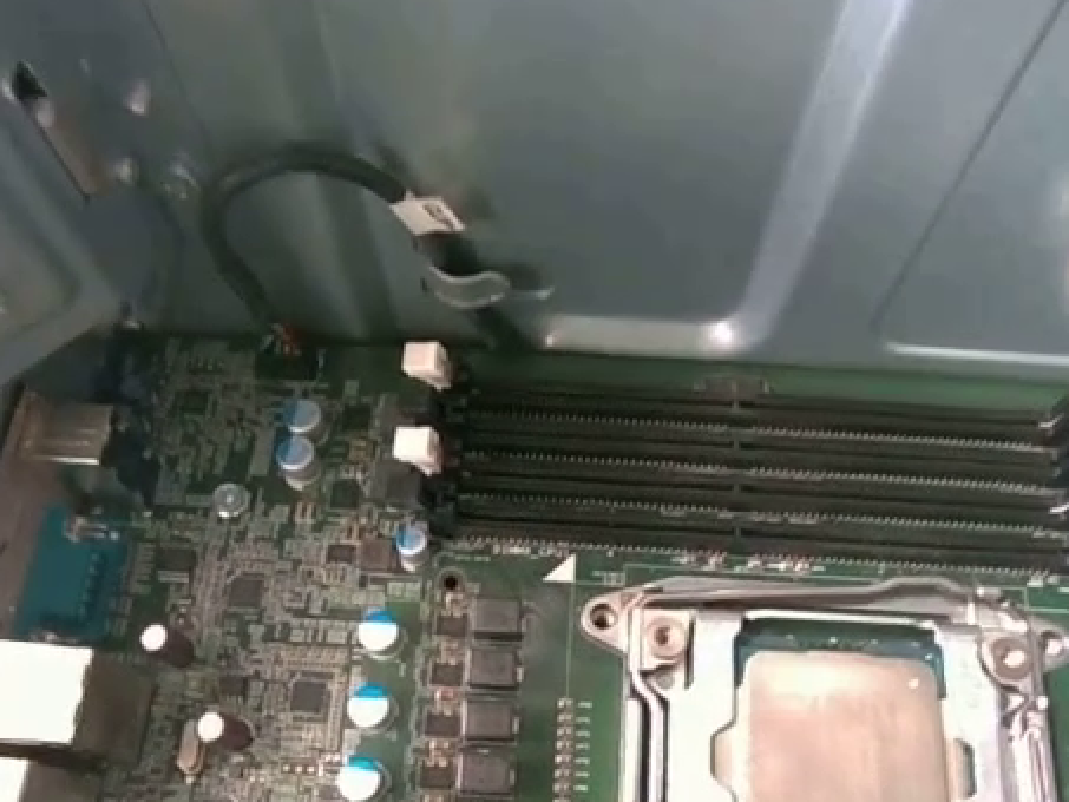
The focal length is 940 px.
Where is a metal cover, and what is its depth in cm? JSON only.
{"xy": [1039, 763], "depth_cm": 18.0}
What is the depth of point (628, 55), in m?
0.144
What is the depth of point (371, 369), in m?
0.216
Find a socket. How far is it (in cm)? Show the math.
Position in the image: (841, 772)
Endpoints: (621, 780), (1053, 780)
Apparent size = 1053 - 621 = 432 px
True size ~ 8.3 cm
Depth = focal length * true size / apparent size = 940 * 8.3 / 432 = 18.1 cm
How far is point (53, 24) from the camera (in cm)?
13.4
